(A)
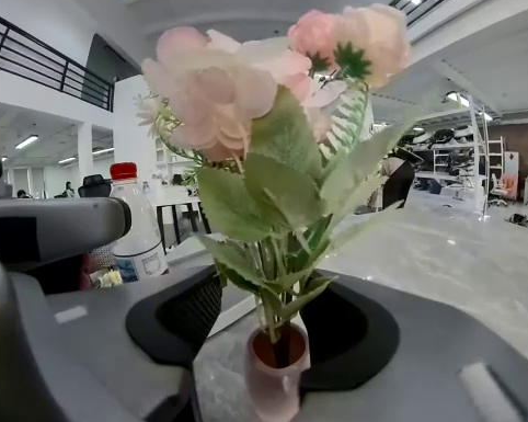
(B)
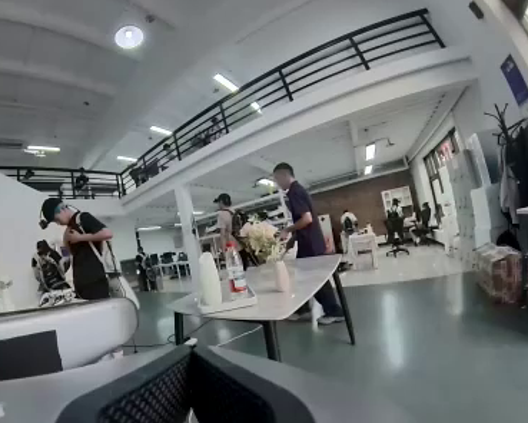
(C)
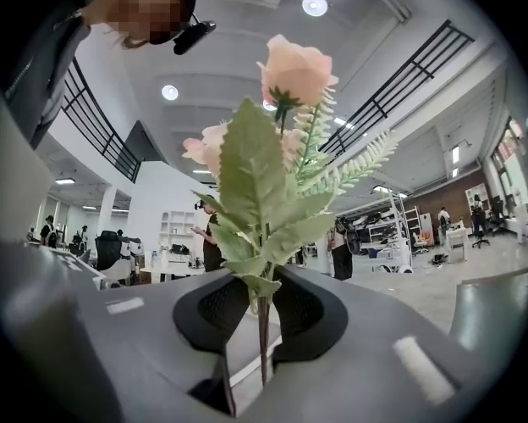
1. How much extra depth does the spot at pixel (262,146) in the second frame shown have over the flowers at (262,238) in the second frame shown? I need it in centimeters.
269.9
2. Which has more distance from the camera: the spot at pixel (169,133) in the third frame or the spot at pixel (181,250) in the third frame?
spot at pixel (169,133) in the third frame
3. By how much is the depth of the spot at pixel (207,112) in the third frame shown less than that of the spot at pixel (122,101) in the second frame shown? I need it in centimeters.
77.4
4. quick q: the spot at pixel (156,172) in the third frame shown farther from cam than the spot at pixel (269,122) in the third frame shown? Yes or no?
yes
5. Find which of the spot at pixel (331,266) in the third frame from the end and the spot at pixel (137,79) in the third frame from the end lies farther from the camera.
spot at pixel (137,79) in the third frame from the end
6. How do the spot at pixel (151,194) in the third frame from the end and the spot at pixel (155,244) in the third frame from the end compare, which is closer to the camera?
spot at pixel (155,244) in the third frame from the end
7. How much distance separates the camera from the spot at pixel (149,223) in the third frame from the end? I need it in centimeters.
18.0
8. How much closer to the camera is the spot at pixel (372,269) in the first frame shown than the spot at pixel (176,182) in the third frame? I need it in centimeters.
309.0
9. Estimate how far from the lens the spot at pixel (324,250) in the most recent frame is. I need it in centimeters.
317.1
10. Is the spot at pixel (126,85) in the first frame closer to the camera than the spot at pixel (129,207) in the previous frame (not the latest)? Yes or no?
yes
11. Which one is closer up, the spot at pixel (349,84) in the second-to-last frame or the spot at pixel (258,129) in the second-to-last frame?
spot at pixel (349,84) in the second-to-last frame
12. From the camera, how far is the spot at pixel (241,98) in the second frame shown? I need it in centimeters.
404.4
